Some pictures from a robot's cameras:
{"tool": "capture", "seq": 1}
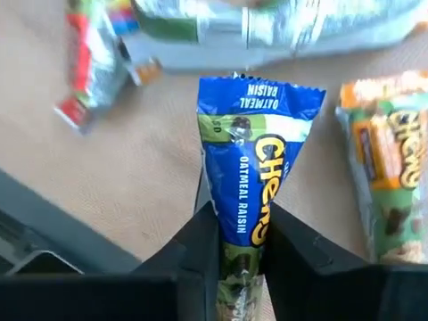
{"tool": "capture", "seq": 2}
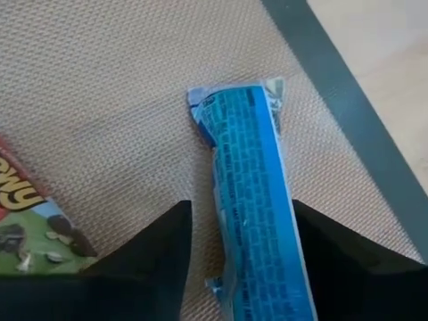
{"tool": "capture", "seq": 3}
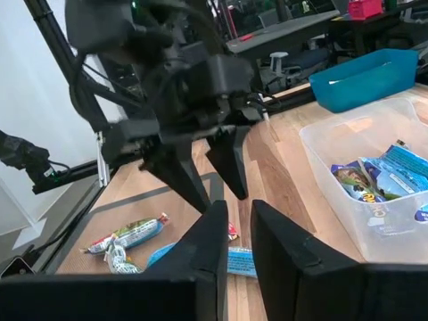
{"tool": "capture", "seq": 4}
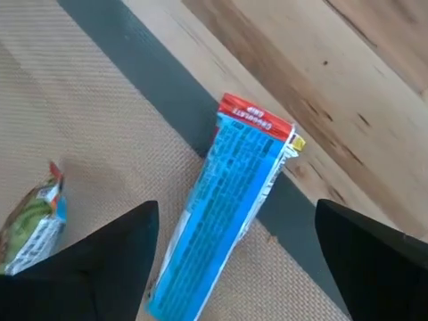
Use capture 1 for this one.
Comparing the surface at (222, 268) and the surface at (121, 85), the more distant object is the surface at (121, 85).
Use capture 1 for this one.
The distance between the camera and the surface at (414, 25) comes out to 112 mm.
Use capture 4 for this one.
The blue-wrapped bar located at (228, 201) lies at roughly 127 mm from the camera.
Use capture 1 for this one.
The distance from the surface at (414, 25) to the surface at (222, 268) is 116 mm.
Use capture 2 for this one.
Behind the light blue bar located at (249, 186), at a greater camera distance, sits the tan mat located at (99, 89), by 21 mm.
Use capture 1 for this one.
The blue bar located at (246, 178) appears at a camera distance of 79 mm.
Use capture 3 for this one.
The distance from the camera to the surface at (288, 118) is 694 mm.
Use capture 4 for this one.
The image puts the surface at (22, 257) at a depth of 153 mm.
